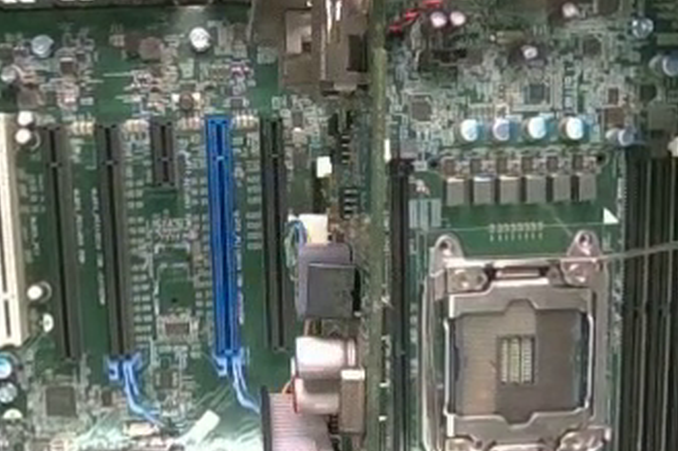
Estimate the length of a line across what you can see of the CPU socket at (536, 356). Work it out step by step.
Real span ~ 7.2 cm
Opposite edges: (420, 359), (600, 355)
Apparent span = sqrt((600 - 420)**2 + (359 - 355)**2) = 180 px
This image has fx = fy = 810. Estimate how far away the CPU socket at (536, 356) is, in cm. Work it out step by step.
Distance from the camera = focal length * real span / apparent span = 810 * 7.2 / 180 = 32.4 cm
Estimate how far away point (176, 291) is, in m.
0.316
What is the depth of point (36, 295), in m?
0.306
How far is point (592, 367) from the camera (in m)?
0.325
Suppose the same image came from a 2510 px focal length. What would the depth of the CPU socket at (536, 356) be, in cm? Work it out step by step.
Distance from the camera = focal length * real span / apparent span = 2510 * 7.2 / 180 = 100.4 cm
